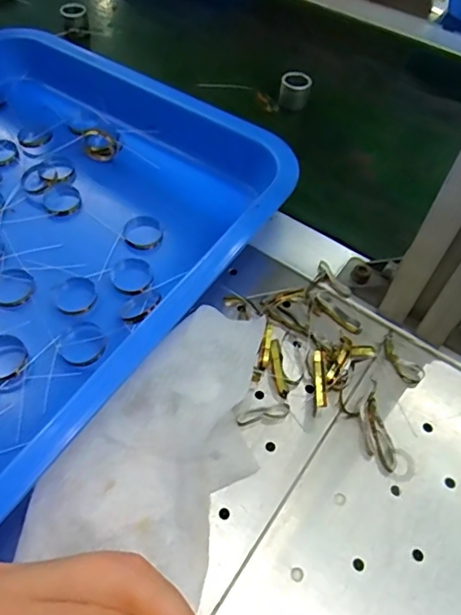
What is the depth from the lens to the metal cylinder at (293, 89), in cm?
45.0
